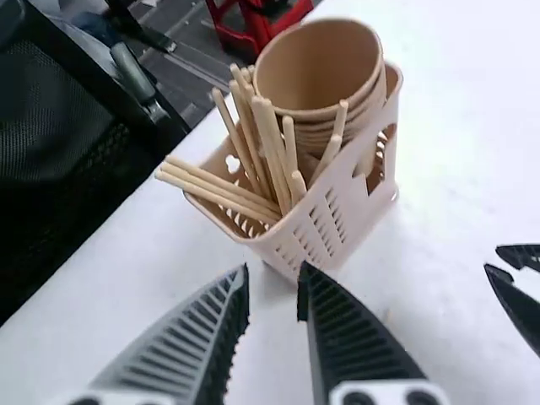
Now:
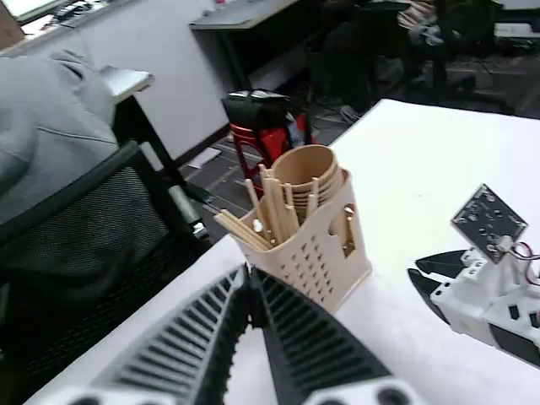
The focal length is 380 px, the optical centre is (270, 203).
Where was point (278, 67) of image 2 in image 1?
out of view
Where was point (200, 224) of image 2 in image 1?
[156, 104]
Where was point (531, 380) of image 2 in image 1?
out of view
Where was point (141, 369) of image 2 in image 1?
on the gripper
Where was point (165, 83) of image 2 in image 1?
out of view
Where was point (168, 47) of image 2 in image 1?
out of view
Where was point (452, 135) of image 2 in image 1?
out of view
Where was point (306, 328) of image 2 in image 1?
on the gripper
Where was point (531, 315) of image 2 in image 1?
out of view
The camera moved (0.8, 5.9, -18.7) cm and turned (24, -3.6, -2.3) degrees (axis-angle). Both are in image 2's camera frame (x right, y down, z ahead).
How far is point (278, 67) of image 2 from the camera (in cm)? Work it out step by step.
In image 1: out of view, so can't triangulate
Depth by eye: about 259.9 cm
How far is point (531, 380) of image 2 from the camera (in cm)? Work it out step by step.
In image 1: out of view, so can't triangulate
Depth by eye: about 35.8 cm
